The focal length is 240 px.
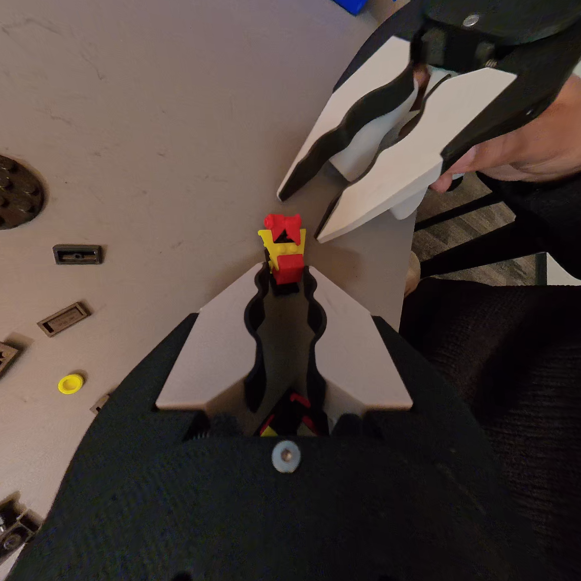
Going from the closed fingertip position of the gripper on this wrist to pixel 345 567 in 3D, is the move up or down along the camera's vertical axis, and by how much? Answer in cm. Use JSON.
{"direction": "down", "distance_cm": 5.7}

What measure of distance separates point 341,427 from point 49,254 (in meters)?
0.14

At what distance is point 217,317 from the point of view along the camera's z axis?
0.09m

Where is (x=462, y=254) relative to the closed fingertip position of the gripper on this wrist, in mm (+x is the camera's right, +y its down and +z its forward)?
(271, -42, 230)

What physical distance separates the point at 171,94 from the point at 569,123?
23.1 centimetres

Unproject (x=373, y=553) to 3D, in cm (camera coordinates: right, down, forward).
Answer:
(1.3, 4.2, 3.9)

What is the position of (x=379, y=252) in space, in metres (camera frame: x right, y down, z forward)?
(0.074, -0.032, 0.204)

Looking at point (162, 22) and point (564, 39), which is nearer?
point (564, 39)

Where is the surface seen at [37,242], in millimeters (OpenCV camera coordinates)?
(-111, -21, 107)

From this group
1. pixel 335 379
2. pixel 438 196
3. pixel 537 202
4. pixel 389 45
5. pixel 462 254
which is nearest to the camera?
pixel 335 379

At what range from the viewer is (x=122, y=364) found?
116 mm

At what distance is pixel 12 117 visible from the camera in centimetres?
10.8

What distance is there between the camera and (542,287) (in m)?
0.22

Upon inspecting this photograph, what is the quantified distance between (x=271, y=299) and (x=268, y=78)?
156mm

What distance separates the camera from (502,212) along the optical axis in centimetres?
180.2

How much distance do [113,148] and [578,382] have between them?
297 mm

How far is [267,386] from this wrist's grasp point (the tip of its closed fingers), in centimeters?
7.4

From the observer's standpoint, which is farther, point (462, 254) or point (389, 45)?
point (462, 254)

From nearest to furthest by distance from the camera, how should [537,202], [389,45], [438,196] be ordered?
[389,45] < [537,202] < [438,196]

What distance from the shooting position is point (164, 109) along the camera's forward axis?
0.14 m

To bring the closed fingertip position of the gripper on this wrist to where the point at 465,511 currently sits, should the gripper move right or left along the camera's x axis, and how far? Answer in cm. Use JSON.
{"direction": "right", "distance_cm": 3.1}

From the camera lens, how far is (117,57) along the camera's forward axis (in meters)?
0.13

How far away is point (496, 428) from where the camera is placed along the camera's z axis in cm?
15.5

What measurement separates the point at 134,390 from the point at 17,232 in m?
0.10

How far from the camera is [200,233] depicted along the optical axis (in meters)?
0.14

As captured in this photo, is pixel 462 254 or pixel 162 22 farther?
pixel 462 254

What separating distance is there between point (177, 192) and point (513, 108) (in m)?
0.16
